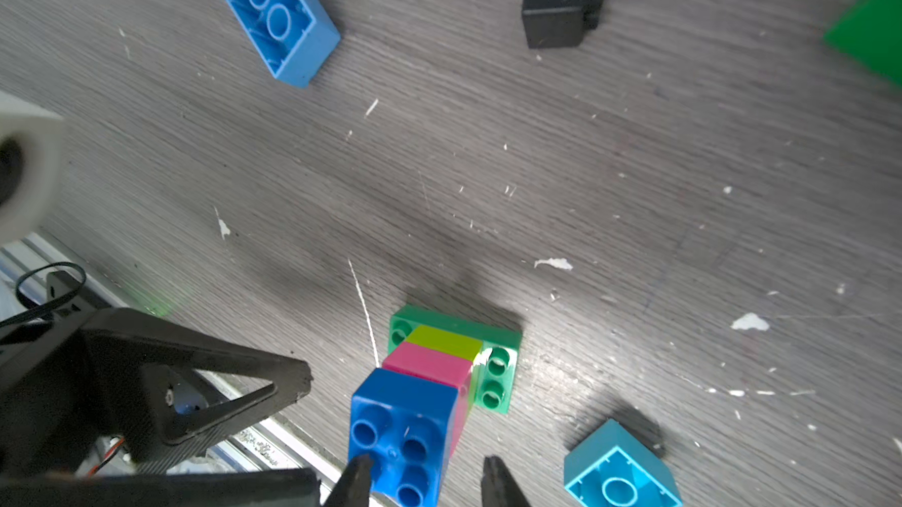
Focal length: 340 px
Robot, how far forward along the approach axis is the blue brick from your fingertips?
~0.017 metres.
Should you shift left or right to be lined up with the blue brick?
Left.
